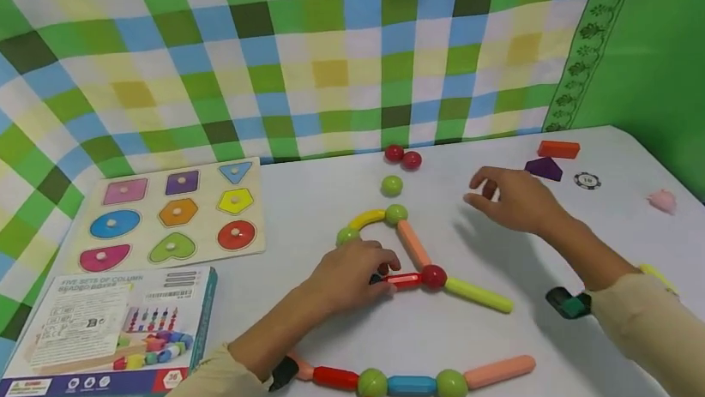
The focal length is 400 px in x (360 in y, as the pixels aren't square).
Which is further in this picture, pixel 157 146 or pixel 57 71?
pixel 157 146

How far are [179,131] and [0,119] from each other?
23.9 cm

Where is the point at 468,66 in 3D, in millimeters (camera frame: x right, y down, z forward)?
(185, -233, 624)

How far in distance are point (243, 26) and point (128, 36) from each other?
0.161 meters

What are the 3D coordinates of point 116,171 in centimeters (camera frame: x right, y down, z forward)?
(-43.1, -5.4, 71.6)

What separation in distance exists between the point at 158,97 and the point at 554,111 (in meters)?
0.694

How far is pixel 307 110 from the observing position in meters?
0.664

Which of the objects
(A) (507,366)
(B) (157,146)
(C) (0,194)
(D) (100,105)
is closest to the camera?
(A) (507,366)

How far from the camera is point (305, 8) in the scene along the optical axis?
0.509 metres

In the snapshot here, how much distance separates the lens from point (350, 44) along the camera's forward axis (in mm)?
554

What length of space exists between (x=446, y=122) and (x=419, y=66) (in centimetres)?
14.5

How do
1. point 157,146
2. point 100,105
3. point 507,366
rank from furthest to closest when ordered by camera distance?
point 157,146, point 100,105, point 507,366

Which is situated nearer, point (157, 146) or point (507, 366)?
point (507, 366)

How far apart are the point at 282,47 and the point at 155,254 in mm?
395

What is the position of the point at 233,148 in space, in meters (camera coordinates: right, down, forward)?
(-0.221, -0.102, 0.728)

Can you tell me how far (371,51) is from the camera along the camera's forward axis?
568mm

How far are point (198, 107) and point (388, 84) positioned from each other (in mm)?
315

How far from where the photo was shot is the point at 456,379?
47.5 cm

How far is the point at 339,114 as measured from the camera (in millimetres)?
681

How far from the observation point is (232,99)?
638 mm

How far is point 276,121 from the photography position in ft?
2.237

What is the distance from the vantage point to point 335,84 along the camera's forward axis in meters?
0.616

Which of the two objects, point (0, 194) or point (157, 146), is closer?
point (0, 194)
